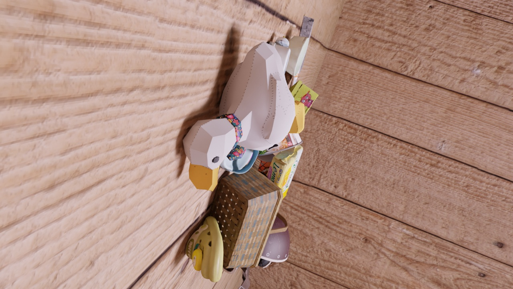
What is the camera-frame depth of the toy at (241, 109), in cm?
63.6
